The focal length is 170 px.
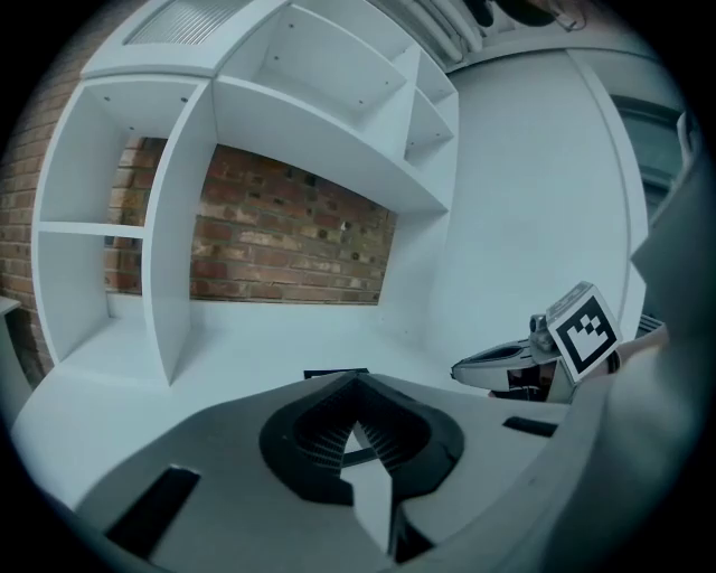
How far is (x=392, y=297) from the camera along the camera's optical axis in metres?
0.715

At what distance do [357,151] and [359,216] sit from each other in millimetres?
374

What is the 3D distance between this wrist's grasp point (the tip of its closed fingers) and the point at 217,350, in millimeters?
401

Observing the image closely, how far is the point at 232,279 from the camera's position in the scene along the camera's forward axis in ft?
1.523

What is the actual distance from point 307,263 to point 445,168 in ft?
2.083

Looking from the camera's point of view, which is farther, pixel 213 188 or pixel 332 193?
pixel 332 193

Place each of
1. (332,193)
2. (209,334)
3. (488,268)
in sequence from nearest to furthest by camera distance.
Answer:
(209,334) < (488,268) < (332,193)

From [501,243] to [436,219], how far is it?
0.240m

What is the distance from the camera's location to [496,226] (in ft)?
1.387

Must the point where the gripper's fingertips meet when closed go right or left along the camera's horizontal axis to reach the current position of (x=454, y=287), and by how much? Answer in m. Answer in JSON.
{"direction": "right", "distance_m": 0.313}

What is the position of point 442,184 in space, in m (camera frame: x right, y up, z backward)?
(0.308, 0.376, -0.529)

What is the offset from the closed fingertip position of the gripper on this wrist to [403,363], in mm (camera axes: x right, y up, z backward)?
(124, -173, -354)

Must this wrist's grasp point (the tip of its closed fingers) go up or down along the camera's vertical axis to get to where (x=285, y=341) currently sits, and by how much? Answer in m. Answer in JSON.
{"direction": "down", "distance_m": 0.101}

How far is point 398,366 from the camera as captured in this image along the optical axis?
1.455 ft

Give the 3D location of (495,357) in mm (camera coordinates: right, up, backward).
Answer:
(182, -95, -180)

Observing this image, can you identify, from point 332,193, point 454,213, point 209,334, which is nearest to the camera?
point 209,334

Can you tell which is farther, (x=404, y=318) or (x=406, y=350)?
(x=404, y=318)

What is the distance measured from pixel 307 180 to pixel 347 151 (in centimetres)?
26.3

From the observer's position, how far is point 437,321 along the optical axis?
0.557m

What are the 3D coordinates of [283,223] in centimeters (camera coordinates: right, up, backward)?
(-25.1, 21.2, -52.2)

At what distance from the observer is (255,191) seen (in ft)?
1.446

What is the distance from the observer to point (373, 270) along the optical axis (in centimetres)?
81.8

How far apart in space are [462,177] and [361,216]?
16.78 inches

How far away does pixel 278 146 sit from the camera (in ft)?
1.052

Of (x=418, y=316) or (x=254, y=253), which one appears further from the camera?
(x=418, y=316)

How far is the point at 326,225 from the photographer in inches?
24.29

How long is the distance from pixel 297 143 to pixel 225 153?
0.267 m
